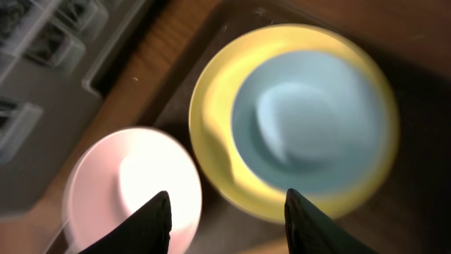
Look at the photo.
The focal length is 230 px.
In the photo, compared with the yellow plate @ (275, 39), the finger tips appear lower.
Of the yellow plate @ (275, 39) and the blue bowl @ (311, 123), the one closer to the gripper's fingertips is the blue bowl.
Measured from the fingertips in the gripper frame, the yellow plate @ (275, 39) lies 5.4 cm right, 5.4 cm up and 18.8 cm forward.
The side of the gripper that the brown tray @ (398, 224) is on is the right.
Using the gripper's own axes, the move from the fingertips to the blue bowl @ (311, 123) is 8.8 cm right, 2.3 cm down and 14.1 cm forward.
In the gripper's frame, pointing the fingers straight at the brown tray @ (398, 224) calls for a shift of 16.2 cm right and 10.0 cm down.
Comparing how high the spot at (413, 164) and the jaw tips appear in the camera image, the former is higher.
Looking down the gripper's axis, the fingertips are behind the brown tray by 8.3 cm.
